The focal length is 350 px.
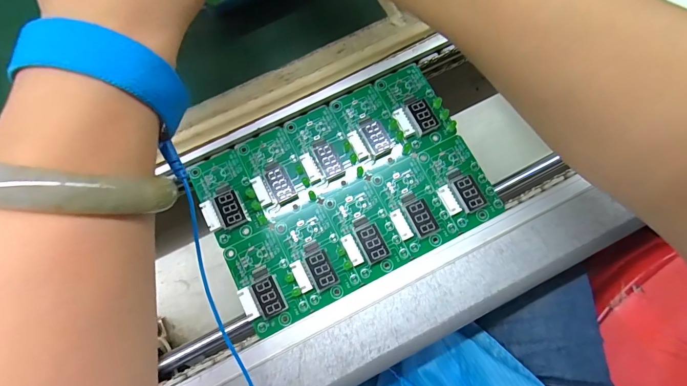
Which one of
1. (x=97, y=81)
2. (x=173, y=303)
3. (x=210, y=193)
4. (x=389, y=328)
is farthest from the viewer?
(x=173, y=303)

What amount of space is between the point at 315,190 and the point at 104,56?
0.143 m

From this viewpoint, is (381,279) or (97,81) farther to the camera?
(381,279)

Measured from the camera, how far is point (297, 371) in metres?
0.206

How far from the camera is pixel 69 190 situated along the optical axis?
0.365 feet

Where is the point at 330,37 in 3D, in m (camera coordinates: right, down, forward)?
(-0.009, -0.111, 0.252)

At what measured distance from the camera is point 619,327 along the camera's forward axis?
0.522m

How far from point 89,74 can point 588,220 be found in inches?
10.66

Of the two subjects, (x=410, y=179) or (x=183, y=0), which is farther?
(x=410, y=179)

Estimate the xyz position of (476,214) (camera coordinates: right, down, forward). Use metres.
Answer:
(0.091, 0.015, 0.240)

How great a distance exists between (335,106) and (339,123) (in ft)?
0.045

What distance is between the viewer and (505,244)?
0.223m

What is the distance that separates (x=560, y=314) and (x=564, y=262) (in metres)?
0.209

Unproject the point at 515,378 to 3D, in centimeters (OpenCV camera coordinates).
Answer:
(16.6, 17.8, 34.1)

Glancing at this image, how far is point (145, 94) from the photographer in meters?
0.131

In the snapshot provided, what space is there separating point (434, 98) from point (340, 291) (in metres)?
0.152

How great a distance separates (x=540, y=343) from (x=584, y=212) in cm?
22.2

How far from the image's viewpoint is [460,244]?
22.8 centimetres

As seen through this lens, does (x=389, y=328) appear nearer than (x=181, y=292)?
Yes

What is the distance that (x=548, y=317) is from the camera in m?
0.384

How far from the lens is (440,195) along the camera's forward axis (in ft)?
0.787

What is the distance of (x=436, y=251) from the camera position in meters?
0.228

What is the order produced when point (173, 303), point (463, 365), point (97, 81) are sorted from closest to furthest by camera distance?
1. point (97, 81)
2. point (173, 303)
3. point (463, 365)
